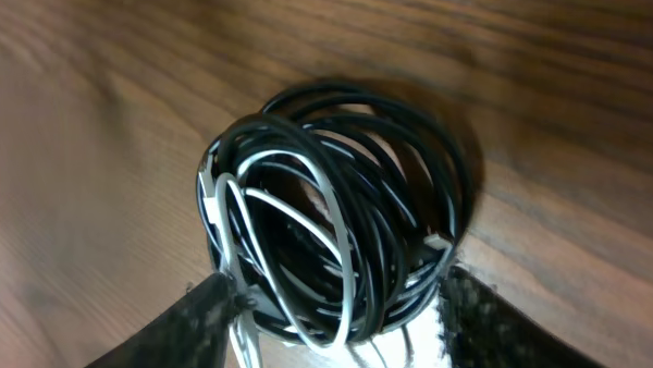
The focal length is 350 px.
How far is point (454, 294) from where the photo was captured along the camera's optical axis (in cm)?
8.0

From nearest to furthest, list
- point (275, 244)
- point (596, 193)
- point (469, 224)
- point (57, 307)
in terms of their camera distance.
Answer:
point (596, 193) → point (469, 224) → point (275, 244) → point (57, 307)

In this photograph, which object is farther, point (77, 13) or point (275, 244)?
point (77, 13)

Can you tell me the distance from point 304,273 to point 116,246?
16.8 cm

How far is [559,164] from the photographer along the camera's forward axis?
124mm

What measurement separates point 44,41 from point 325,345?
0.925 ft

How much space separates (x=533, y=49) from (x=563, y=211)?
0.06 meters

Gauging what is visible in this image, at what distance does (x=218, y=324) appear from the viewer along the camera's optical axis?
80 millimetres

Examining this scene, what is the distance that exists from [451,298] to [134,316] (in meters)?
0.25

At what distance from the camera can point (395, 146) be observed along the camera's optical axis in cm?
14.8

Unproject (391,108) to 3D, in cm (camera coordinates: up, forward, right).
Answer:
(3.1, 14.4, 2.7)

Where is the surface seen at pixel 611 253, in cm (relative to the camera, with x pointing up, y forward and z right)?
(-2.4, 12.2, 9.9)

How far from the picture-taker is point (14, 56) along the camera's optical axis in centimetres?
26.9

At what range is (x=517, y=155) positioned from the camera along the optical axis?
5.09 inches

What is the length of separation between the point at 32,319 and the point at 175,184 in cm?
25.7

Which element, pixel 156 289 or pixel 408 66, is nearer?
pixel 408 66

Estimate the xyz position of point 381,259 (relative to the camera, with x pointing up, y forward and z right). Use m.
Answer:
(-0.028, 0.132, 0.020)

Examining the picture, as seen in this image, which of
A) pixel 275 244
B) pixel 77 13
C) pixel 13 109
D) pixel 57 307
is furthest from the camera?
pixel 57 307

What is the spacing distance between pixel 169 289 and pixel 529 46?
0.783ft

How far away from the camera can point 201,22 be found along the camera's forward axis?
184mm

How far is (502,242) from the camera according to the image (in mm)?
137

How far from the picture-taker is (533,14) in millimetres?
120
